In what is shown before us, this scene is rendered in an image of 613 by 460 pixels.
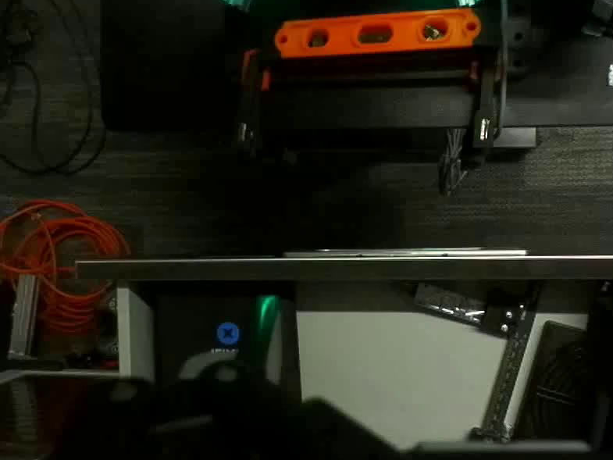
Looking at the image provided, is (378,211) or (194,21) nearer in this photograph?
(194,21)

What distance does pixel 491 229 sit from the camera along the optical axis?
1270mm

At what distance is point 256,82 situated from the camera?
1.896 feet

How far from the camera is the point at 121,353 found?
1.739 ft

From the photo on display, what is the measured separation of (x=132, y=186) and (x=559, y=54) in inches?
44.74

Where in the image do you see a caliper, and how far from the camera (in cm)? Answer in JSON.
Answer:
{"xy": [509, 379], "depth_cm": 51.0}

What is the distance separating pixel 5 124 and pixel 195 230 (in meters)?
0.577

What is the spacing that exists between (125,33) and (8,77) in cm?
105.4

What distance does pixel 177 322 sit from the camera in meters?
0.538

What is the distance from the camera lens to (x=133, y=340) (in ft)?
1.741

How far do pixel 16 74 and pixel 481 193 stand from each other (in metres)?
1.198

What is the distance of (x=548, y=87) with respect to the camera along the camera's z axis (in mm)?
545

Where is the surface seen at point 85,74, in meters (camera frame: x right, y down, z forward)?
(-0.554, -0.390, 1.469)

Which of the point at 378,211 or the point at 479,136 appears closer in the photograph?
the point at 479,136

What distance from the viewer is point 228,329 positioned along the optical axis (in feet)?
1.731

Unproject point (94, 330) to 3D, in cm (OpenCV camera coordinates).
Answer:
(-52.0, 24.9, 143.0)

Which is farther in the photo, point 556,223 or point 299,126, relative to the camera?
point 556,223

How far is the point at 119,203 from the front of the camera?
1.459m
